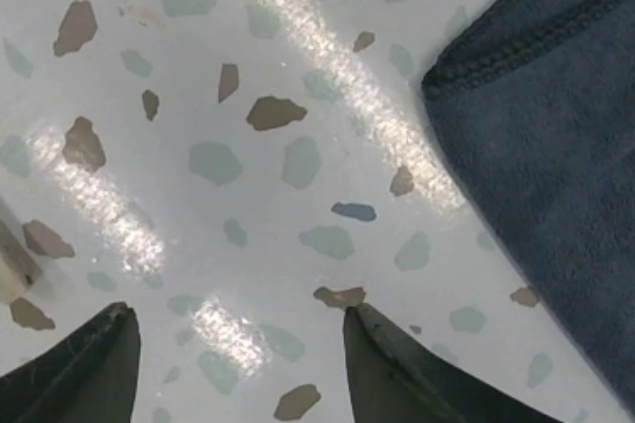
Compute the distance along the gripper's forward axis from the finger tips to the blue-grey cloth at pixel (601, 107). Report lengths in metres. It's 0.094 m.
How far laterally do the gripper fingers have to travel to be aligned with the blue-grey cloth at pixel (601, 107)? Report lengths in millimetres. About 122 mm right.
